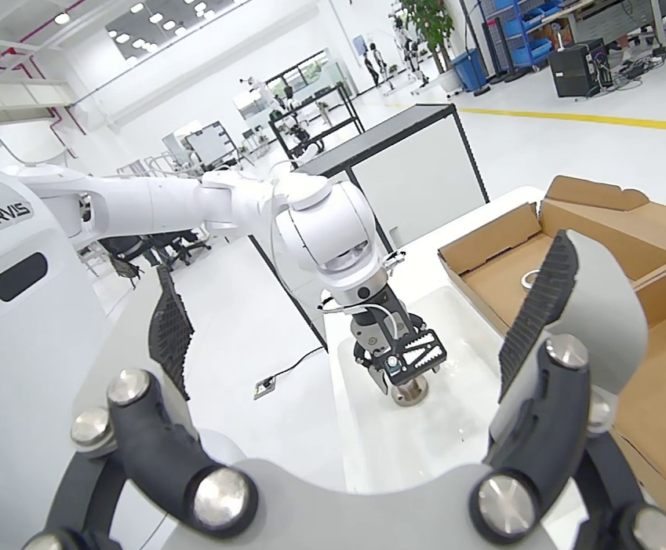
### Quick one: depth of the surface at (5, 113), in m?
about 5.557 m

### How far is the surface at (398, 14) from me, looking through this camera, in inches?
about 223.4 in

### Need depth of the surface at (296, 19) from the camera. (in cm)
about 593.7 cm

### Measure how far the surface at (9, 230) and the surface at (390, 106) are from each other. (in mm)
about 5732 mm

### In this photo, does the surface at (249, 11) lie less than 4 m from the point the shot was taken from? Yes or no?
no

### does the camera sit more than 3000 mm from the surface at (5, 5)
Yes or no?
yes

